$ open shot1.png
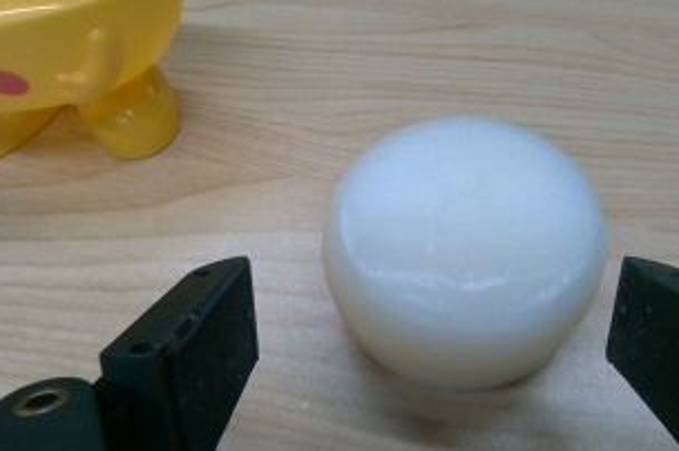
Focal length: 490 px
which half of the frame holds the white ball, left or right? right
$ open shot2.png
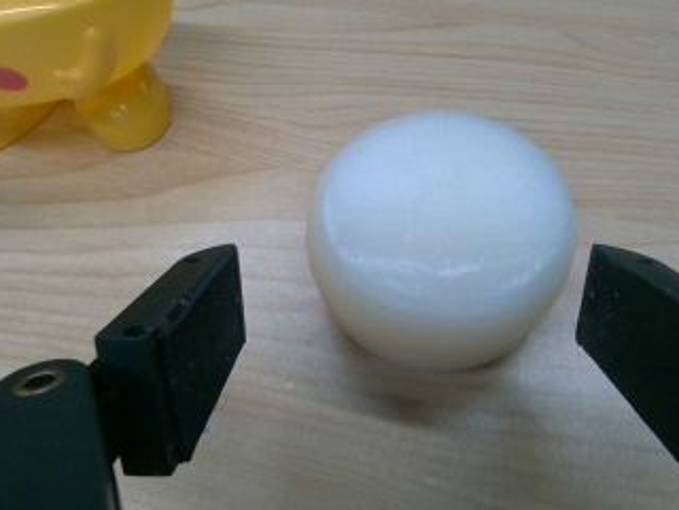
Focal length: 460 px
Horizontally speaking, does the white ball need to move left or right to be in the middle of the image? left
